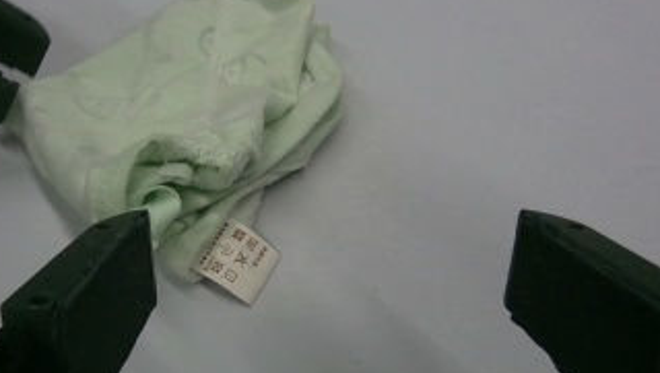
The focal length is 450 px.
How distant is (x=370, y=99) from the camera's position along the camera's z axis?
0.651 ft

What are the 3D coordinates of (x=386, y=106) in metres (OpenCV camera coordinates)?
(0.024, -0.034, 0.196)

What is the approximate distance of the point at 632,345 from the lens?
6.9cm

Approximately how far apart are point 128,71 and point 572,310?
17.1 cm

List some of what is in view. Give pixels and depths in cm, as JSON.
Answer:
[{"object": "white care label", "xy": [236, 260], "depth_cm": 13.5}]

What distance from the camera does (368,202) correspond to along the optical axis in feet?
0.529

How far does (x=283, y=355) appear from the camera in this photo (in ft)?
0.406

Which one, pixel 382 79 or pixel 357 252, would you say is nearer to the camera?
pixel 357 252

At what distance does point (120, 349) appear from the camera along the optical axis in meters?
0.072

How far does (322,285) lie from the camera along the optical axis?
0.139 meters

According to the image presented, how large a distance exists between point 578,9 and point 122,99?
9.44 inches

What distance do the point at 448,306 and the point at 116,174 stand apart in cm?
10.1

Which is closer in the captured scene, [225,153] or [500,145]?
[225,153]

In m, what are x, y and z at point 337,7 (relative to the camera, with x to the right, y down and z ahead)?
(0.003, -0.098, 0.248)

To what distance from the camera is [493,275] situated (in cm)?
14.6

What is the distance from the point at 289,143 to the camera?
0.502 feet

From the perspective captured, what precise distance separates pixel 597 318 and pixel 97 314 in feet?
0.258

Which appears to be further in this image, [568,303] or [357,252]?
[357,252]
